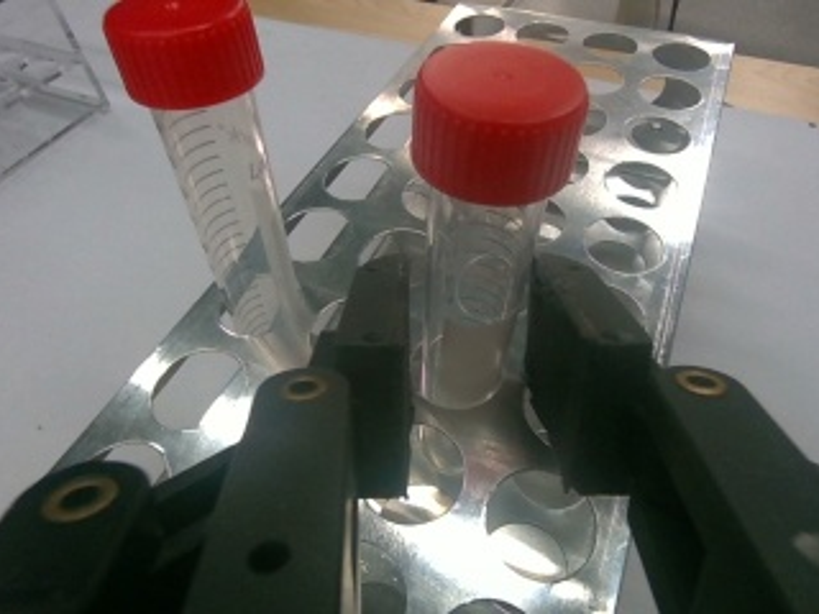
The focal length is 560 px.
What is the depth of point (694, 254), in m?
0.23
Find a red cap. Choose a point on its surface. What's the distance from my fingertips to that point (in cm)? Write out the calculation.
Where the fingertips would meet: pixel (473, 339), depth ≈ 11.2 cm
Red cap: pixel (182, 42), depth ≈ 7.6 cm
Ahead = object depth − fingertip depth = 7.6 − 11.2 = -3.6 cm
Right of the fingertips ≈ -4.3 cm
Down from the fingertips ≈ -4.3 cm
Straight-line distance = √(ahead² + right² + down²) = √((-3.6)² + (-4.3)² + (-4.3)²) = 7.1 cm
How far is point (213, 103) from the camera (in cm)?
8.3
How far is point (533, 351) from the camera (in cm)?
9.2
